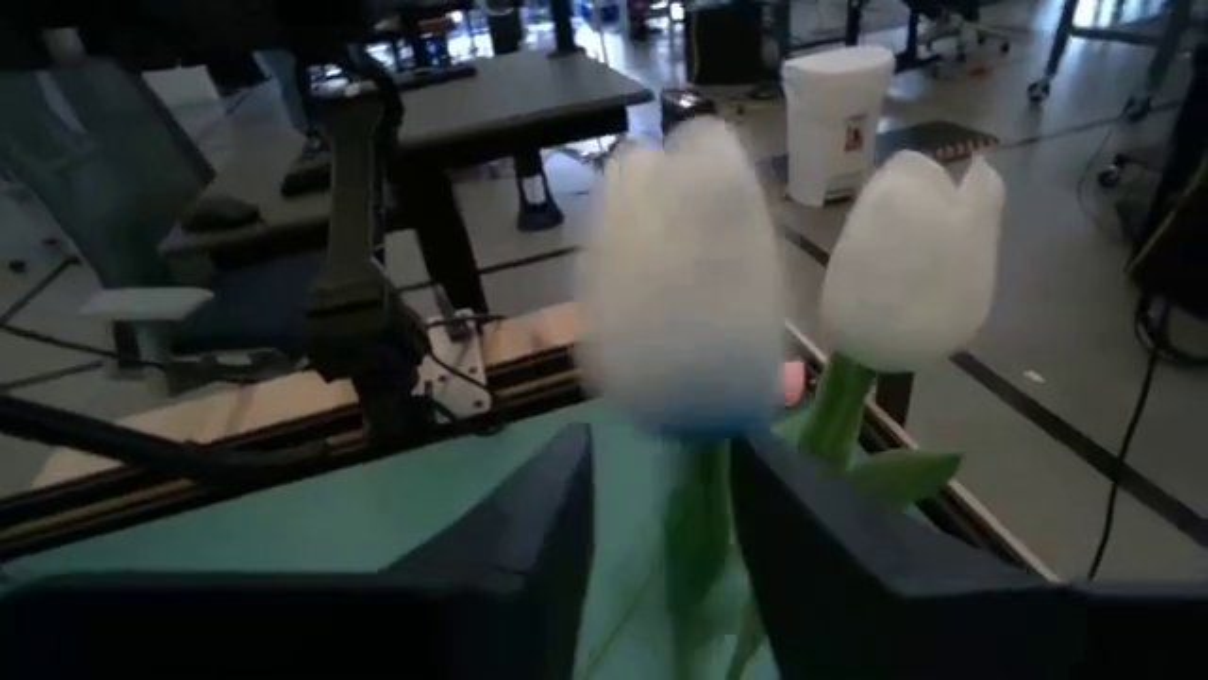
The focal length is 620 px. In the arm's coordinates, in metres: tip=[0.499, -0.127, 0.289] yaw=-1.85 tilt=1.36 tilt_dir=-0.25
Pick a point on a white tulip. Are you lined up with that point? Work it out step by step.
White tulip: pixel (684, 284)
Going straight down, the gripper lands at: (668, 446)
Offset right in the image ~ 0.005 m
Offset up in the image ~ 0.000 m
Image right, in the arm's axes = (cos(yaw), sin(yaw)) = (cos(-1.85), sin(-1.85)) = (-0.276, -0.961)
Image up, in the arm's axes = (-sin(yaw), cos(yaw)) = (0.961, -0.276)
Move = offset right * image right + offset up * image up = 0.005 * (-0.276, -0.961) + 0.000 * (0.961, -0.276) = (-0.001, -0.005) m
Goal = tip + move = (0.499, -0.127) + (-0.001, -0.005) = (0.498, -0.132) m
Distance to move = sqrt((-0.001)**2 + (-0.005)**2) = 0.005 m
Lined up (within 0.02 m)? 0.005 < 0.02, so yes
